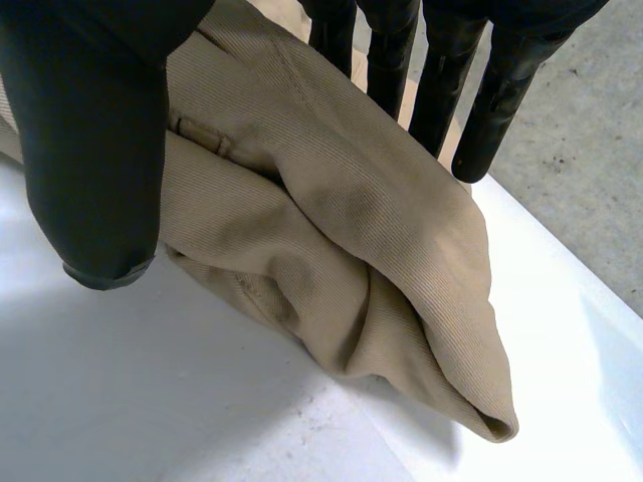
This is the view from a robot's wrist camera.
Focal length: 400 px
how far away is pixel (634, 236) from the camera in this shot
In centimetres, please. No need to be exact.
51

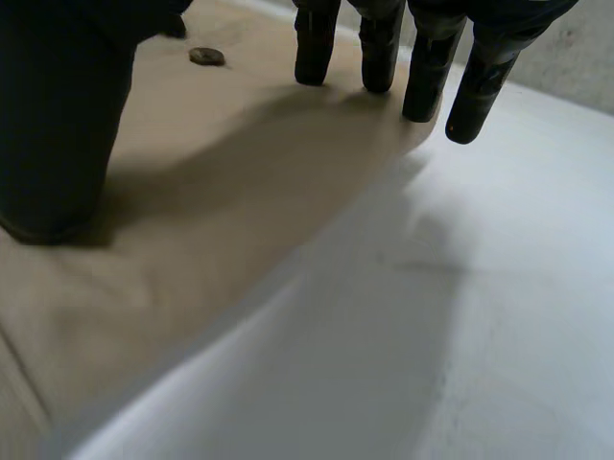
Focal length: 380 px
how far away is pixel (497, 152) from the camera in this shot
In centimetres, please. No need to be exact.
29

